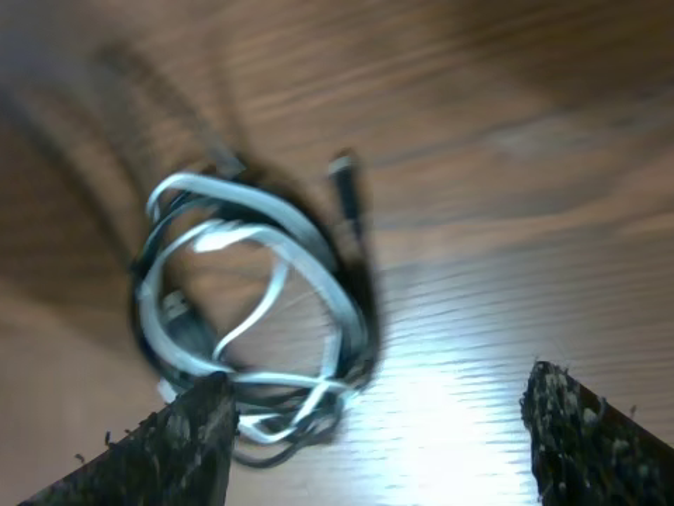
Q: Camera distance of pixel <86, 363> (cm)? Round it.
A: Looks like 27 centimetres.
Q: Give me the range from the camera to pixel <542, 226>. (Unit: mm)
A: 179 millimetres.
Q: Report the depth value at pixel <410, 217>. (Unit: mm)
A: About 195 millimetres.
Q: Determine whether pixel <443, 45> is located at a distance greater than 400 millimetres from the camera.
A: No.
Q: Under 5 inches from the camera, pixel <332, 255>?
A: No.
